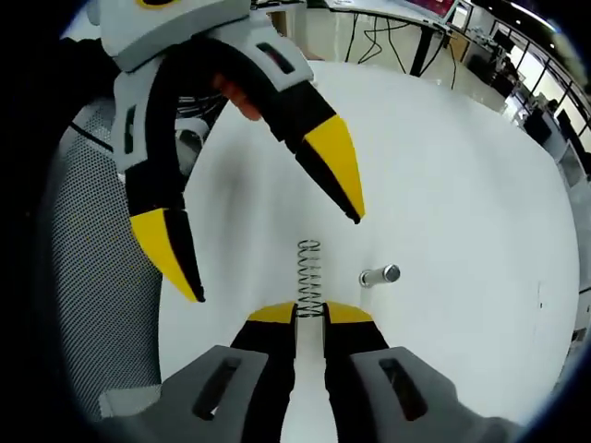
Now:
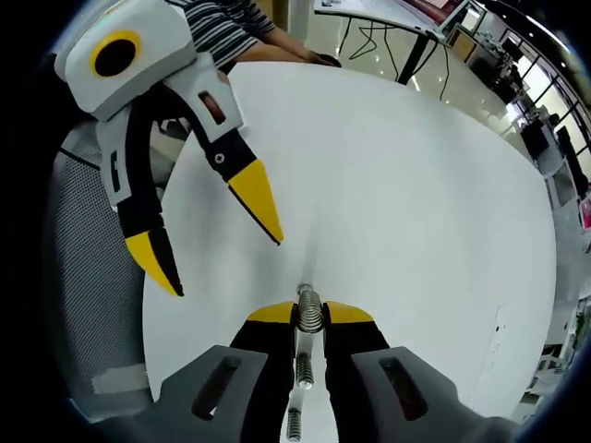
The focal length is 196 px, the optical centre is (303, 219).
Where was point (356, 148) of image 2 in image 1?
[392, 131]
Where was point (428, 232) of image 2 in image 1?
[472, 209]
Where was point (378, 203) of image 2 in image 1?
[424, 182]
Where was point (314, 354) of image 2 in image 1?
hidden
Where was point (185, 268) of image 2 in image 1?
[212, 266]
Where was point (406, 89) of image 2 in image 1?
[422, 81]
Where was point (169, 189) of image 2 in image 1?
[192, 180]
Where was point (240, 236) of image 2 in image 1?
[283, 223]
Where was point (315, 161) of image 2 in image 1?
[355, 144]
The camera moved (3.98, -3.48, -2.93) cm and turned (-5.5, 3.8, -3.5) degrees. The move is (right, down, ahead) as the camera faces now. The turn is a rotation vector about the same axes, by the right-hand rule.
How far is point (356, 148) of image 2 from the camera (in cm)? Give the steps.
In image 1: (392, 131)
Lens distortion: too large to triangulate
Depth by eye ≈ 25.2 cm
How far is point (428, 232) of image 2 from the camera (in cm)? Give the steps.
In image 1: (472, 209)
Lens distortion: too large to triangulate
Depth by eye ≈ 22.2 cm
